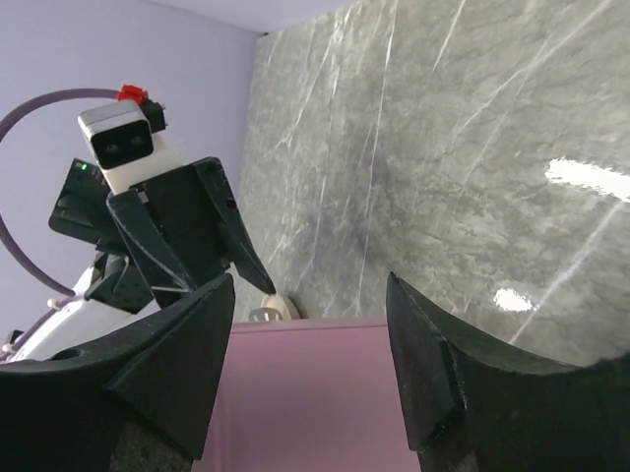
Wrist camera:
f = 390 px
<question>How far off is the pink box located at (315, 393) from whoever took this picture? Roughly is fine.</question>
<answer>Its depth is about 17 centimetres.</answer>
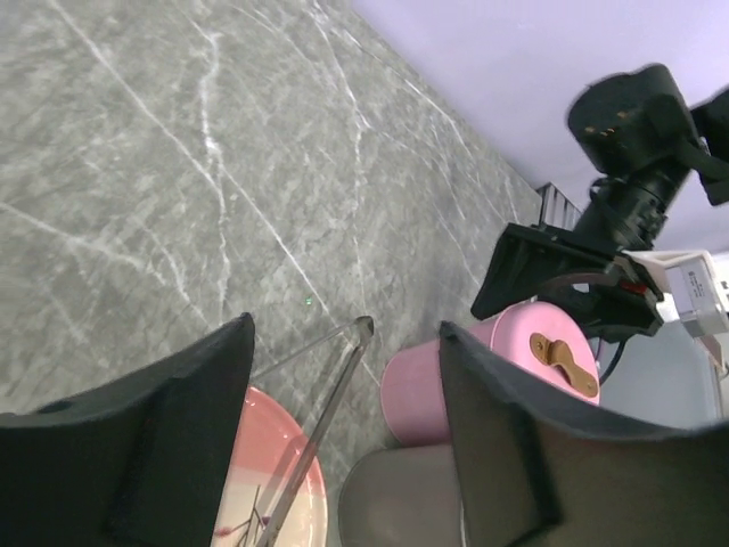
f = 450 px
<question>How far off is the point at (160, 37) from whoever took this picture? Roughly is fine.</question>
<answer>Its depth is about 43 centimetres.</answer>
